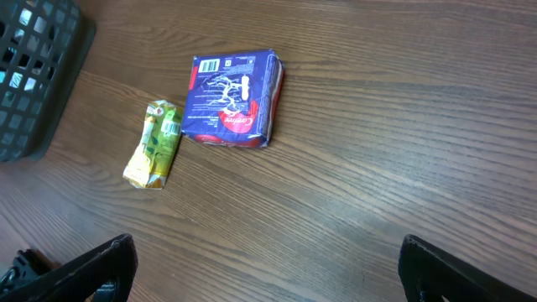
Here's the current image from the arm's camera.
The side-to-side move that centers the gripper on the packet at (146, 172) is one hundred seventy-nine millimetres to the left.
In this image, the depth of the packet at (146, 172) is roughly four hundred three millimetres.
